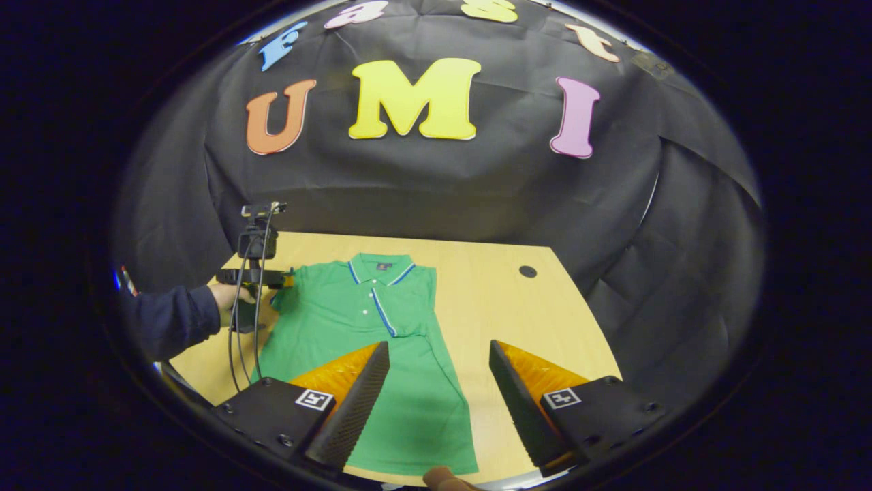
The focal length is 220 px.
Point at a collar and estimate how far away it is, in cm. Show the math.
Position in the image: (364, 261)
Edges: (348, 268), (409, 270)
Apparent size = √((409 − 348)² + (270 − 268)²) = 61 px
Physical size ≈ 16.4 cm
Distance = focal length × physical size / apparent size = 220 × 16.4 / 61 = 59.1 cm
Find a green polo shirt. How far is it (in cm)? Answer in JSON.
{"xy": [358, 302], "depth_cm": 45.7}
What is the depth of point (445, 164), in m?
0.560
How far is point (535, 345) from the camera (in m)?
0.375
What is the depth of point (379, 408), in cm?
25.3
